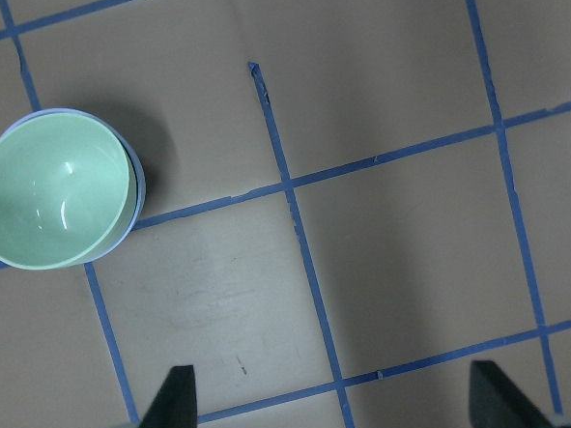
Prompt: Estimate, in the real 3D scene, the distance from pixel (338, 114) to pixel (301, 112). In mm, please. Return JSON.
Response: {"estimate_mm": 39}

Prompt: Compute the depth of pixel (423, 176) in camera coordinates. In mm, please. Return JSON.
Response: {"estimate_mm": 487}

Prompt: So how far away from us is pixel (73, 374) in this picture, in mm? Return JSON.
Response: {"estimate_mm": 527}

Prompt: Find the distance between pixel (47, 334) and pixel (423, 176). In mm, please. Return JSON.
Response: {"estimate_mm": 456}

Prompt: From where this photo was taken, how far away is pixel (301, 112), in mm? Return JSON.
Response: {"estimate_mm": 478}

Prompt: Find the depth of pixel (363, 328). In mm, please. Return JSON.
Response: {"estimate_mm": 519}

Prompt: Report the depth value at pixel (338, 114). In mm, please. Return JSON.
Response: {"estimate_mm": 478}

